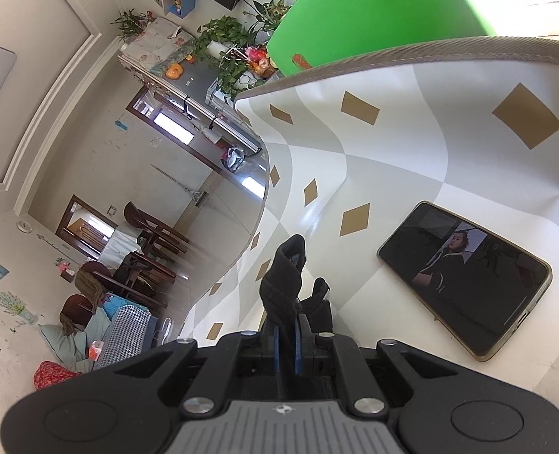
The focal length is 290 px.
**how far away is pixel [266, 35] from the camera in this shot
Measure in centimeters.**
Around 162.7 centimeters.

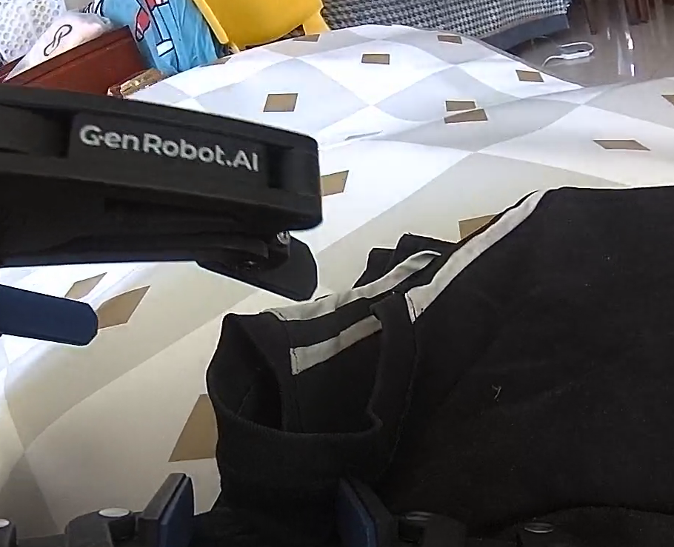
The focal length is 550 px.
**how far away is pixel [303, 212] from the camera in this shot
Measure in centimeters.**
Around 11.1 centimeters.

